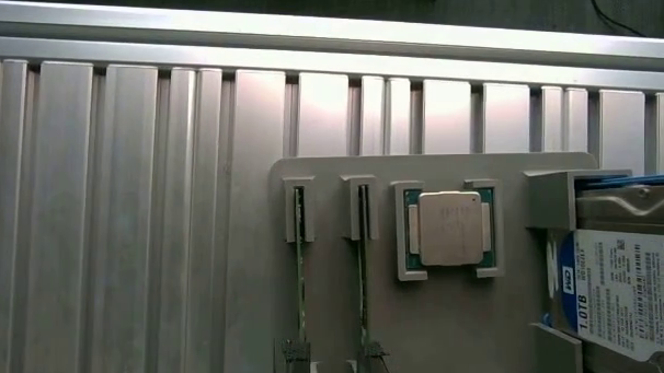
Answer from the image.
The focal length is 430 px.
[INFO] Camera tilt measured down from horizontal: 83 deg
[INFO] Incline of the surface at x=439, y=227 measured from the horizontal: 1 deg
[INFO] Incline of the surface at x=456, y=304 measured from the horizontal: 2 deg
